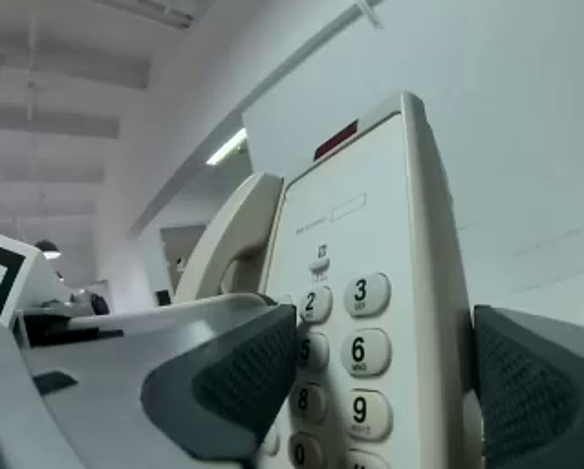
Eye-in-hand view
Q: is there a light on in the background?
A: Yes, a ceiling light is lit.
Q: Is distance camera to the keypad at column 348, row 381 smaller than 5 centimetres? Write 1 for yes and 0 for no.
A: 0
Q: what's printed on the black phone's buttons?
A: numbers, but the phone is off-white
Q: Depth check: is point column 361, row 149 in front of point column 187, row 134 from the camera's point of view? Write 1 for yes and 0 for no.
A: 1
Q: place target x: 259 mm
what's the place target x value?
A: 259 mm
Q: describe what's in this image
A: A gripper with dark textured fingers is around a cream corded-style telephone with a handset and number buttons, in a white room with a high beamed ceiling.
